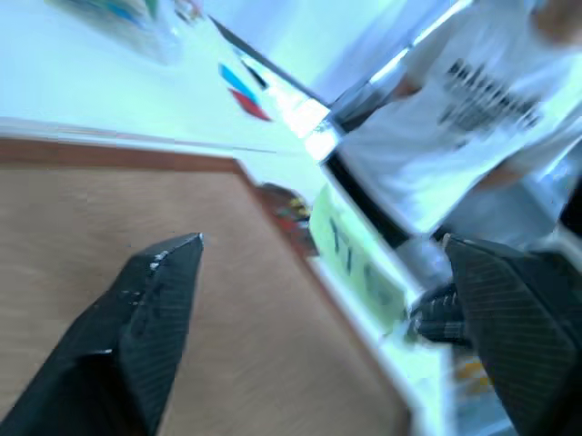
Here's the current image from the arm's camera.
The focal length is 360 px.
<question>The surface at 142,146 is it farther from camera than the surface at 495,22?</question>
<answer>no</answer>
<question>Tell me which of the surface at 310,401 and the surface at 79,226 is more distant from the lens.</question>
<answer>surface at 310,401</answer>
<question>What's the distance from my viewpoint to the surface at 361,192 in centimetres? Round it. Digits only.</question>
<answer>94</answer>
<question>please estimate depth for the surface at 256,267
(in centimetres) Round it. Digits only.</question>
<answer>27</answer>
